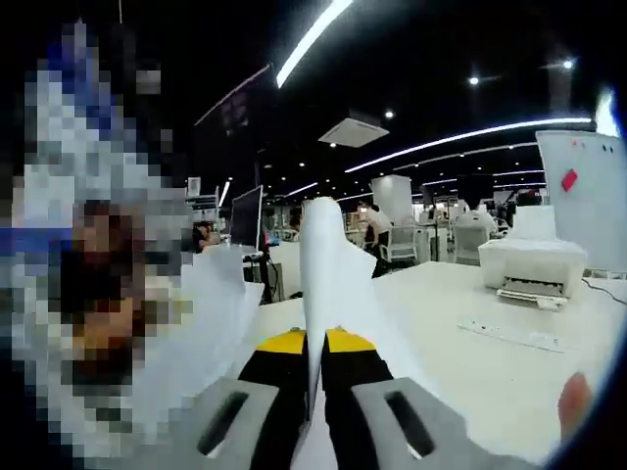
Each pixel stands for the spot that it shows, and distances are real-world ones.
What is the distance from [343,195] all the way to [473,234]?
4.098m

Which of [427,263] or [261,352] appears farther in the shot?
[427,263]

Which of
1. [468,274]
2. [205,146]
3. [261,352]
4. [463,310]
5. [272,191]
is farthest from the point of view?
[272,191]

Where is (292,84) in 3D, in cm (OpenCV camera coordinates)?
(-29.4, -203.2, 217.0)

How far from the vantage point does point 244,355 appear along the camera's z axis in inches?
13.15

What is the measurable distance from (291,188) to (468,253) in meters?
4.491

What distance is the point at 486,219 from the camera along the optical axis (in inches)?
67.72

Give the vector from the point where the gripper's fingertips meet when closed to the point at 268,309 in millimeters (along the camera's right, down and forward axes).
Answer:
(-144, 155, 438)

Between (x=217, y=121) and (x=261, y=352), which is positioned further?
(x=217, y=121)

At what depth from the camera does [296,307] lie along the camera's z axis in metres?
0.576

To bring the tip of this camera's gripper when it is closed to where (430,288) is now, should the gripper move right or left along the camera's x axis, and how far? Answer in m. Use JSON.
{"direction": "right", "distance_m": 0.387}

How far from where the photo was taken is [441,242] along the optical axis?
11.627 feet

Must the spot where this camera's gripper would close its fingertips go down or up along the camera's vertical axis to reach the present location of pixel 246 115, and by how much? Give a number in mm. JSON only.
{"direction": "up", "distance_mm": 544}

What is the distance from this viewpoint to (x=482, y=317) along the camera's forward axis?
34.6 centimetres

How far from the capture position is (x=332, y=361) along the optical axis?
78mm

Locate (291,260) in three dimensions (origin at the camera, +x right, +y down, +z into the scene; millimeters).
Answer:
(-234, 233, 2072)

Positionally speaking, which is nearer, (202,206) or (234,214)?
(234,214)

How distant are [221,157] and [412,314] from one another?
3.136 ft

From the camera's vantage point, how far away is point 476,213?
1840 mm

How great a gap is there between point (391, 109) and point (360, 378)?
3.705m

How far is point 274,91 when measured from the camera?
1.947ft

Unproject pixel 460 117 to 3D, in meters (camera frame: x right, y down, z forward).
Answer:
(2.687, -2.207, 2.586)

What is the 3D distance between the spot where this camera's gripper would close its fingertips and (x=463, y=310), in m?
0.486

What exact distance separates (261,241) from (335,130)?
296.7 centimetres

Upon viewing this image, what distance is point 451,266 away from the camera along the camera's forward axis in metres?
0.835

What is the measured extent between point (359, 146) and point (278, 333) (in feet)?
12.887

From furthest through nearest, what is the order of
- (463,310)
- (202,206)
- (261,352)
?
(202,206), (463,310), (261,352)
